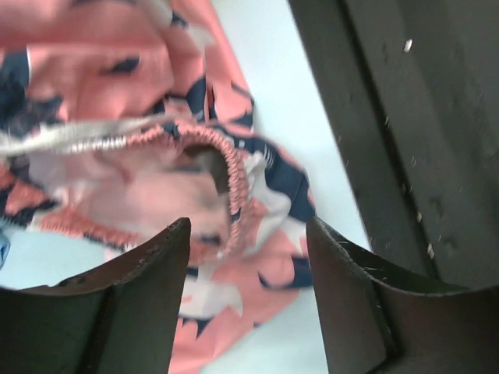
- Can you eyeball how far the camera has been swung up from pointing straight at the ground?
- 22 deg
